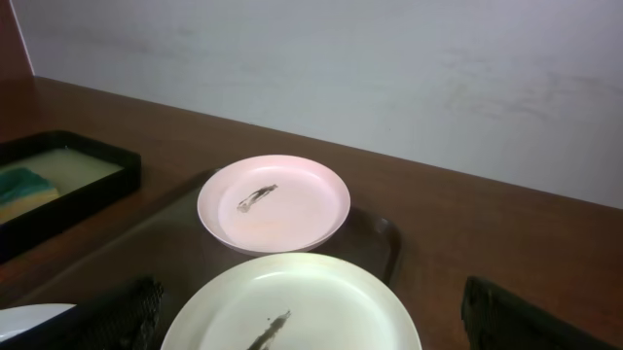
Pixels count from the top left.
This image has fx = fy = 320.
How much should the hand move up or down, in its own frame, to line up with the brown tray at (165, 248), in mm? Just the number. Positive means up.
-145
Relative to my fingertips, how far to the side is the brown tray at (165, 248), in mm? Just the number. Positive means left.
157
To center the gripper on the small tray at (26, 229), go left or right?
left
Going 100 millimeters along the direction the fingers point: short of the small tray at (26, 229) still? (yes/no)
Yes.
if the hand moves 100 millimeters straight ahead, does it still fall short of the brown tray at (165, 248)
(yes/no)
Yes.
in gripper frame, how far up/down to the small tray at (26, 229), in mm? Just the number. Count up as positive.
-113
